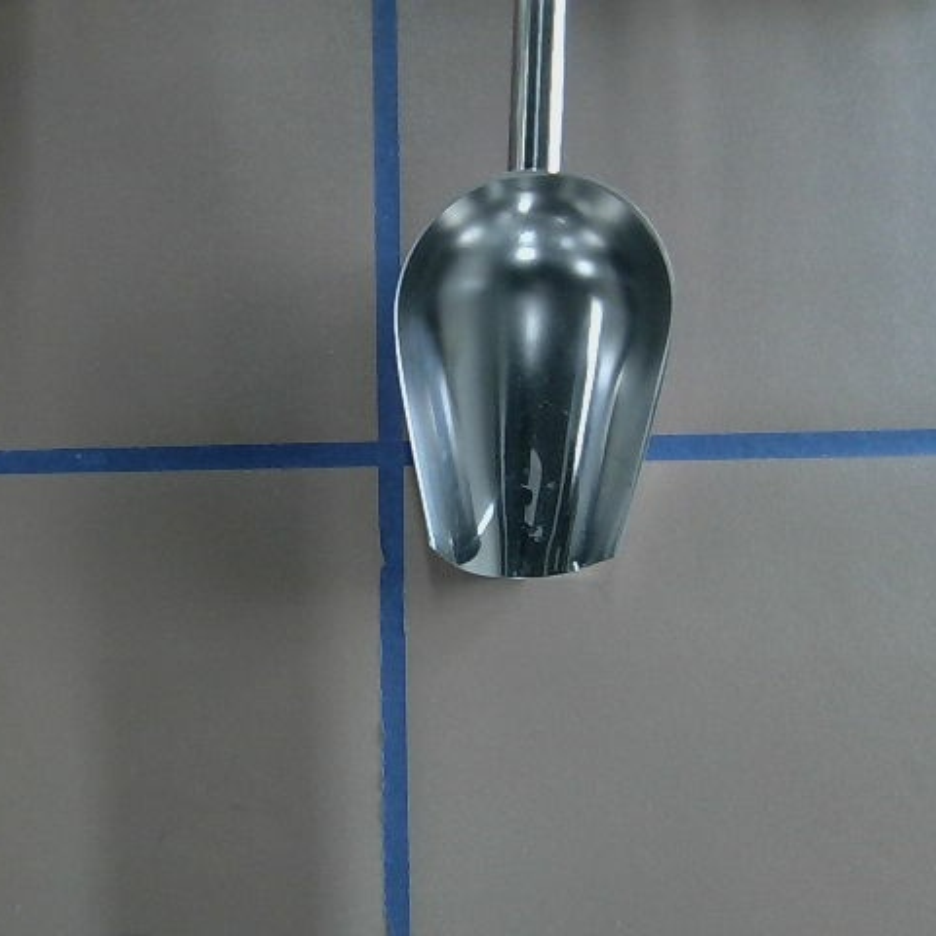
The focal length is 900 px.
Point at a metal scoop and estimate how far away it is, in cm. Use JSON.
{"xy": [533, 371], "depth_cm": 32.3}
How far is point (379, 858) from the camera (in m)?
0.354
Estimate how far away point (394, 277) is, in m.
0.363
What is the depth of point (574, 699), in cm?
35.1
